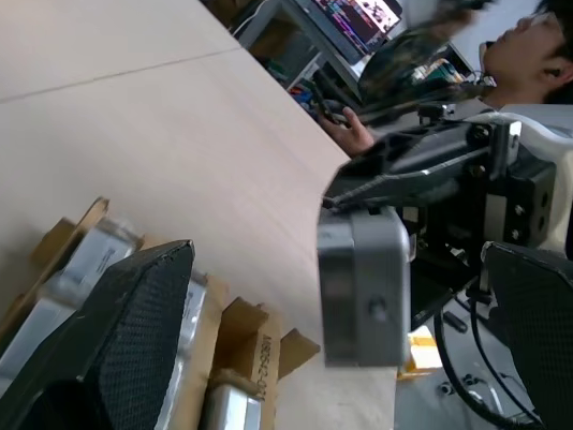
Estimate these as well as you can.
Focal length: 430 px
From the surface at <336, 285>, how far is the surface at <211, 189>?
0.293 meters
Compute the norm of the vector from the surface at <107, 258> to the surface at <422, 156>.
0.155 meters
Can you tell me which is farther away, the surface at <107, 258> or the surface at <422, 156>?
the surface at <107, 258>
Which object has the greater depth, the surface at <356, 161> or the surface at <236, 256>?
the surface at <236, 256>
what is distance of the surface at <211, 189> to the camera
0.389 meters
